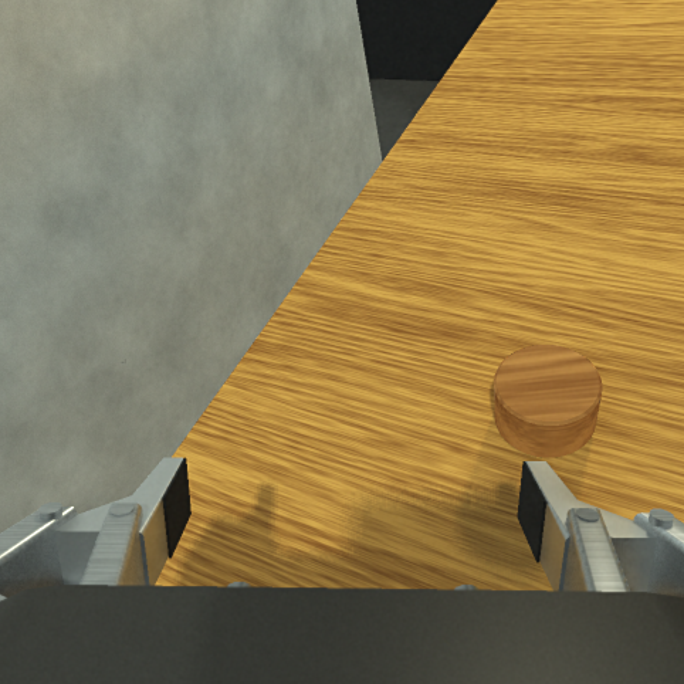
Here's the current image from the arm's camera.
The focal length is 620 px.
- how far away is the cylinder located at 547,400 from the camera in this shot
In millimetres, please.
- The camera is 225 mm from the cylinder located at 547,400.
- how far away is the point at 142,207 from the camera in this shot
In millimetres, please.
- The camera is 513 mm from the point at 142,207.
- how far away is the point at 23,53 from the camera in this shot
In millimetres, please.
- The camera is 399 mm from the point at 23,53.
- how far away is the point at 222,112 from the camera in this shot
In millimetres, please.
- The camera is 575 mm from the point at 222,112.
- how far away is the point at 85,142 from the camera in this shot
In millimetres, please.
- The camera is 453 mm from the point at 85,142.
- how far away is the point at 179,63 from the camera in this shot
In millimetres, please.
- The camera is 517 mm from the point at 179,63.
